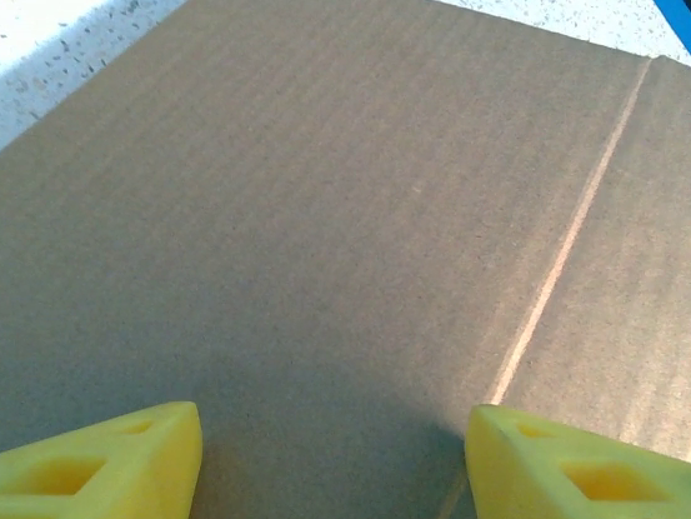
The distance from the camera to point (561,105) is 14.3 cm.
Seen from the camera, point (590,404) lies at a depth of 10.3 cm.
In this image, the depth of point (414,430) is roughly 10.0 cm.
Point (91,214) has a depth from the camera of 13.0 cm.
